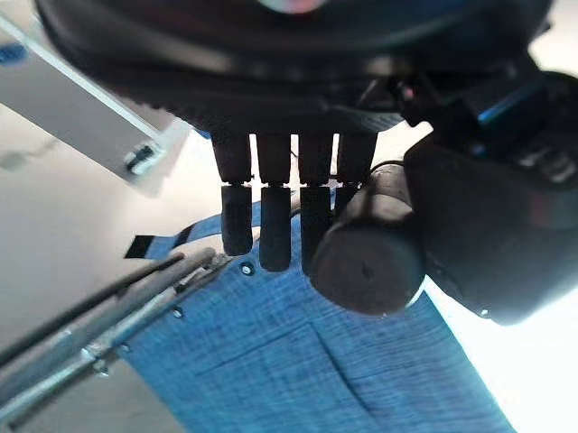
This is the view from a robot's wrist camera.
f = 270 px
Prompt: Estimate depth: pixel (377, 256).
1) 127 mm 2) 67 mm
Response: 2

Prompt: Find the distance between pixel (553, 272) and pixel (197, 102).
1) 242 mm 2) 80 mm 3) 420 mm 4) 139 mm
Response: 2

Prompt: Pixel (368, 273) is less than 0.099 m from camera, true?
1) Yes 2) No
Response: 1

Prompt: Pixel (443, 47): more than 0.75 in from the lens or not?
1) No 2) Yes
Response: 2

